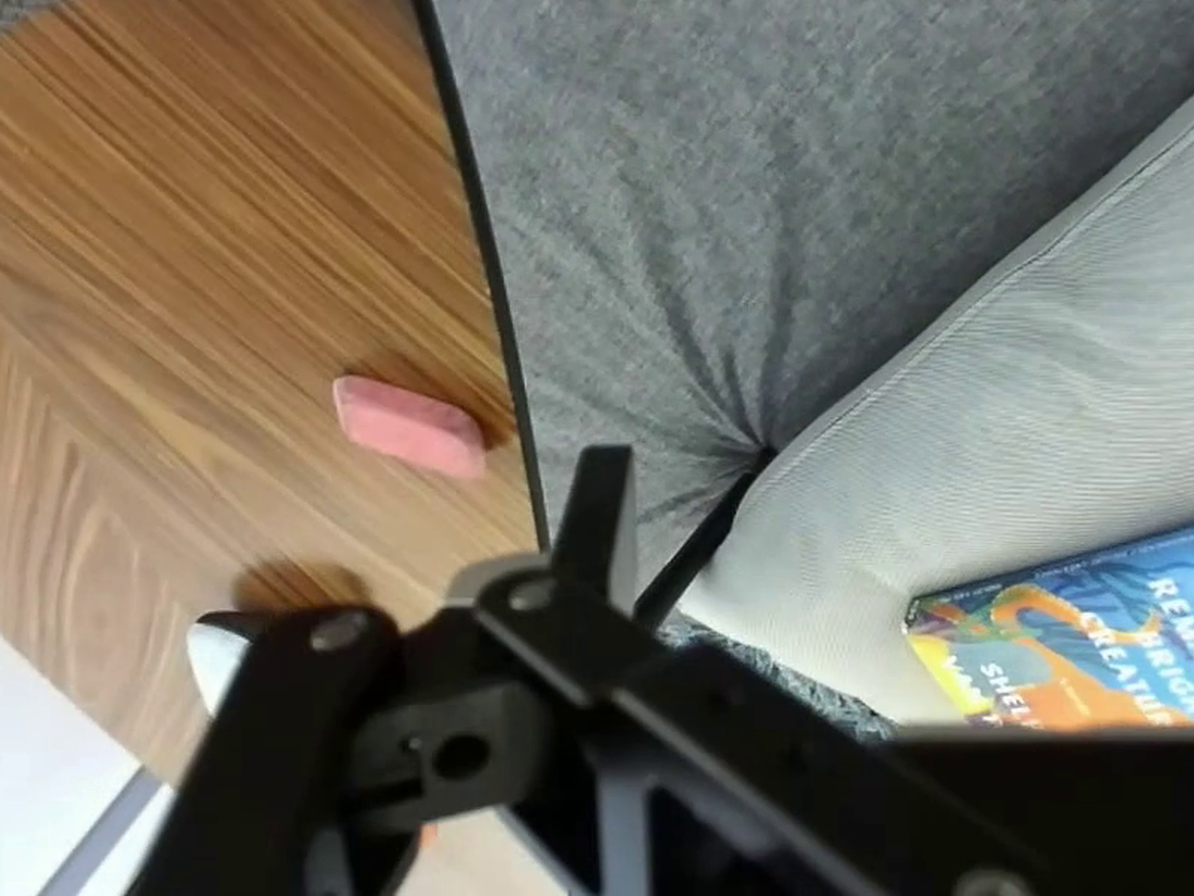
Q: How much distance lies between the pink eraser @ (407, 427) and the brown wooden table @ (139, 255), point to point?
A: roughly 4.1 inches
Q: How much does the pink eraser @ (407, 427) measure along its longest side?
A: It comes to about 2.1 inches.
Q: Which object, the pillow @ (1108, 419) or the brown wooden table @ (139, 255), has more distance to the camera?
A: the pillow
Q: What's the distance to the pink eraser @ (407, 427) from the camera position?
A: Somewhere near 13.4 inches.
